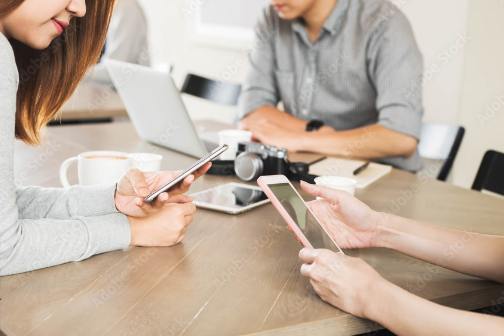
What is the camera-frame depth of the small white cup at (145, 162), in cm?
116.4
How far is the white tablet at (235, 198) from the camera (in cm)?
114.3
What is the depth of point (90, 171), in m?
1.088
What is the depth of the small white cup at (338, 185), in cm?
106.8
